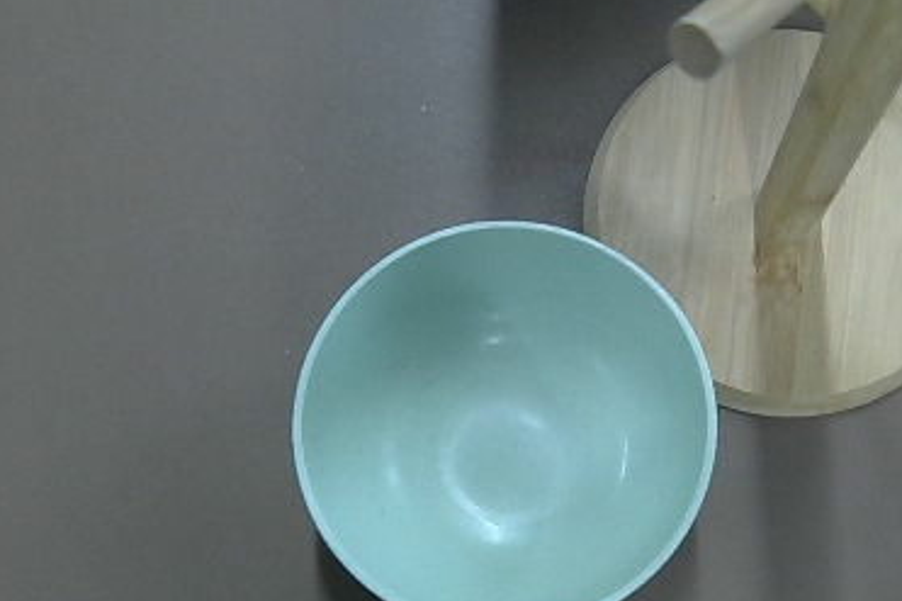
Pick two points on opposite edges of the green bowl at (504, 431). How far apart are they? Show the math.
Actual size: about 13.3 cm
Edge pixels: (292, 429), (716, 429)
Size in pixels = 716 - 292 = 424 px
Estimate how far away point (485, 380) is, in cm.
40.5
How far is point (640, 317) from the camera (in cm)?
37.5
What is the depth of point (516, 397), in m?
0.406
